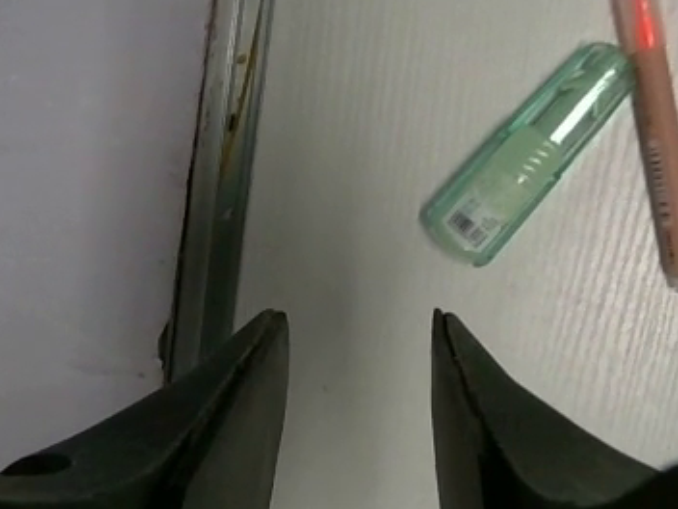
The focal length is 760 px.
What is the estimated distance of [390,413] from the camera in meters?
0.274

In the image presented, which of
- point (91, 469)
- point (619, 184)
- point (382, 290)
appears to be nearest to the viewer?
point (91, 469)

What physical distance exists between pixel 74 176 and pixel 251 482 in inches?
7.89

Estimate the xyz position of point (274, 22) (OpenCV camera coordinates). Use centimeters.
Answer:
(-2.2, -8.1, 26.5)

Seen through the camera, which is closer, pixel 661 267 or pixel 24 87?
pixel 661 267

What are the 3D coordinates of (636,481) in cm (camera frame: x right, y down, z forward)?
(2.7, 2.1, 6.8)

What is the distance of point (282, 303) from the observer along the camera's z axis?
27.6 cm

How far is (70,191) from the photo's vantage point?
0.284 m

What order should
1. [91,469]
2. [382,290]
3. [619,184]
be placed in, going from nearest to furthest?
[91,469] < [619,184] < [382,290]

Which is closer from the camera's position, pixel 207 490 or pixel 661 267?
pixel 207 490

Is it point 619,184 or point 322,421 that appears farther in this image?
point 322,421

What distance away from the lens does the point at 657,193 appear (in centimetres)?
24.3

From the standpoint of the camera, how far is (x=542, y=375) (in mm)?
262

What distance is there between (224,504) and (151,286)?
0.197 m

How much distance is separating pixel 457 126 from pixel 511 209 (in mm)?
34

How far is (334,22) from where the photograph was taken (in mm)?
261

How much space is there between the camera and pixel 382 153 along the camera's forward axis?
263 mm

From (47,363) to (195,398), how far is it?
21.7 centimetres

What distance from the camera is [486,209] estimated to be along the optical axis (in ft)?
0.822

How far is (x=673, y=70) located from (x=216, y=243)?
6.66 inches

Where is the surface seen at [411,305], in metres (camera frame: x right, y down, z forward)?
(0.026, 0.018, 0.268)

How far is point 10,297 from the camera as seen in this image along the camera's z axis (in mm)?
293

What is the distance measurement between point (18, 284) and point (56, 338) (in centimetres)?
2.5
